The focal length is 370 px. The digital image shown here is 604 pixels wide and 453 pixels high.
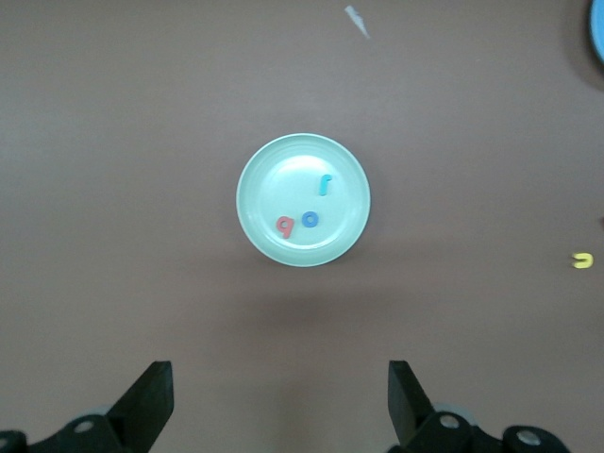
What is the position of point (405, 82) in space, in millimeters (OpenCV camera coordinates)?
(147, -217, 533)

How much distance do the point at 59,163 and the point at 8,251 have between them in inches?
6.95

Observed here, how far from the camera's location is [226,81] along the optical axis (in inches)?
21.40

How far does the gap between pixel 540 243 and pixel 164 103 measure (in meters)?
0.614

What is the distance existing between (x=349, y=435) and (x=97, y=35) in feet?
2.477

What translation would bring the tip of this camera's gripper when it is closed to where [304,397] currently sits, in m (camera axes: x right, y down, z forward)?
(0.009, 0.220, 0.452)

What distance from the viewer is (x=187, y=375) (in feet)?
2.033

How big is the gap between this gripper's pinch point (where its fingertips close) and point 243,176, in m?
0.409

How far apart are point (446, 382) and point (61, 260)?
66.7cm

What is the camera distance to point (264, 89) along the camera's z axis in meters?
0.543

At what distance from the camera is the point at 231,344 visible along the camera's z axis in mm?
607

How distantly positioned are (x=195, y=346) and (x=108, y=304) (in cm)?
16.3

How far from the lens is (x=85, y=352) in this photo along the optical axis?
2.041ft

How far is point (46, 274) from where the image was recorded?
0.603m

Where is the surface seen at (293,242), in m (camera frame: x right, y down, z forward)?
(-0.018, 0.018, 0.567)

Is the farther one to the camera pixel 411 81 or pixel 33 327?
pixel 33 327

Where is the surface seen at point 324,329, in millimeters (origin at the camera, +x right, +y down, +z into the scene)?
(31, 162, 596)

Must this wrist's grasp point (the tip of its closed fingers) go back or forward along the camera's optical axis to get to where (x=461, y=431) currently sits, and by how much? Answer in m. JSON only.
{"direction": "back", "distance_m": 0.065}

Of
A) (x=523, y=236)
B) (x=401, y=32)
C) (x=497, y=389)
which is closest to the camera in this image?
(x=401, y=32)

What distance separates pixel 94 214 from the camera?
0.584 metres

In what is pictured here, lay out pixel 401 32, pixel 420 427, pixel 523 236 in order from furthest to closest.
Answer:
pixel 523 236 > pixel 401 32 > pixel 420 427

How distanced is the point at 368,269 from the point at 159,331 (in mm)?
361

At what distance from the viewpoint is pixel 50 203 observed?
584 mm

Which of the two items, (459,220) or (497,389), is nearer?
(459,220)

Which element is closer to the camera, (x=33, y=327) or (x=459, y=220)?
(x=459, y=220)

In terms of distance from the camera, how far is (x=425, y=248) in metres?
0.569

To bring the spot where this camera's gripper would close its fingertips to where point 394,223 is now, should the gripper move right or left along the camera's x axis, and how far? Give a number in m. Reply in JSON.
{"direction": "right", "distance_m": 0.149}
